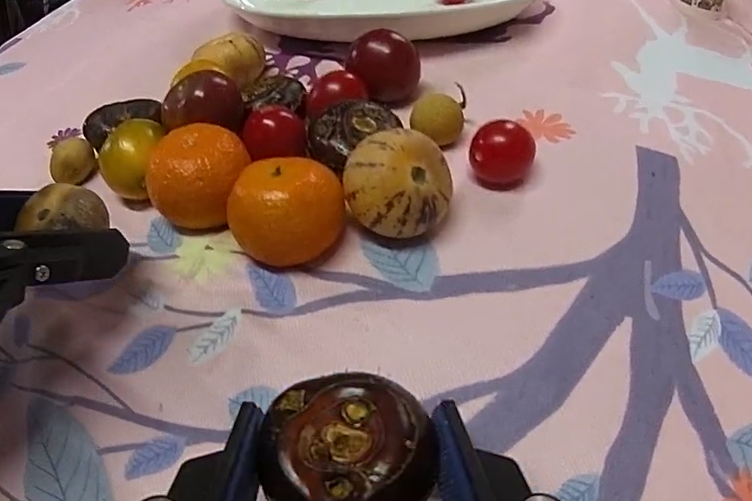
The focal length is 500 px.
In a camera frame with z pointing forward, is the z-offset from the dark purple fruit at (347, 446) to the yellow-brown striped fruit at (396, 173) positive or negative? positive
Under the rule 'ignore the dark purple fruit at (347, 446) unless it is the farther of it and the yellow-brown striped fruit at (396, 173) from the lens', is the dark purple fruit at (347, 446) ignored? yes
Measuring in pixels up from the bottom edge of the photo, is the yellow-brown striped fruit at (396, 173) at a greater height than the dark purple fruit at (347, 446)? yes
If someone meant to list the red cherry tomato at (503, 151) and the dark purple fruit at (347, 446) from left to right but mistakenly went right to left, which would they name first, the red cherry tomato at (503, 151) or the dark purple fruit at (347, 446)? the red cherry tomato
Asked to hand over the left-hand one of the two as seen in the picture, which would you give, the red cherry tomato at (503, 151) or the dark purple fruit at (347, 446)? the dark purple fruit
